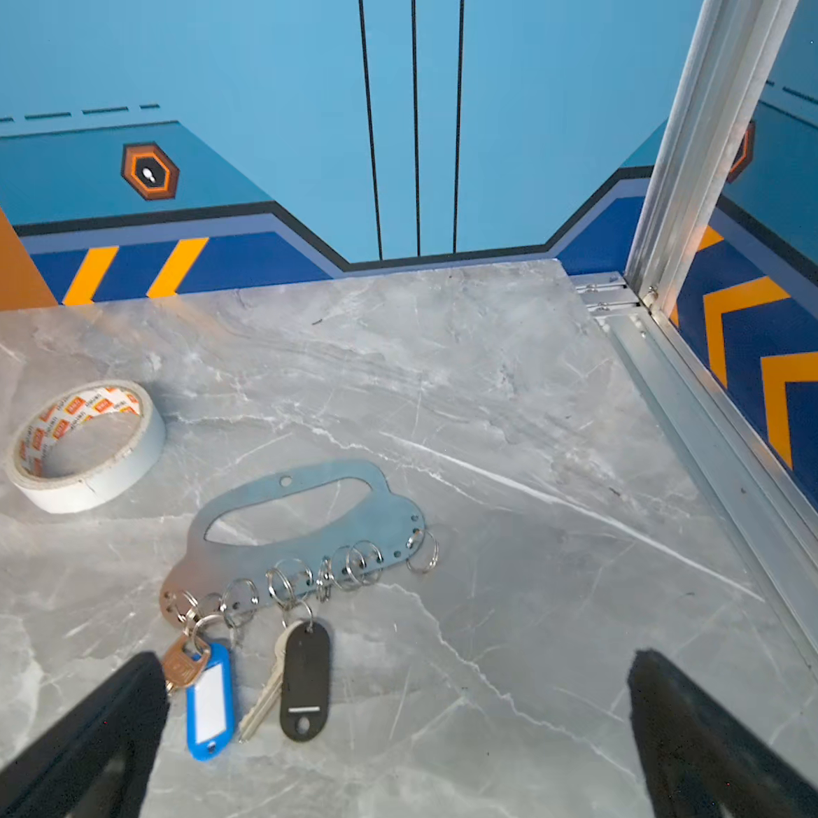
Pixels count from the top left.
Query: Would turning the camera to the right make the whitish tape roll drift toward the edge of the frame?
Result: Yes.
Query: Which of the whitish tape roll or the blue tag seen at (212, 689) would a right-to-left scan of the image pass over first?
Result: The blue tag.
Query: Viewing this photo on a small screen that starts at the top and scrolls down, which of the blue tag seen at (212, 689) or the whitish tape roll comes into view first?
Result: The whitish tape roll.
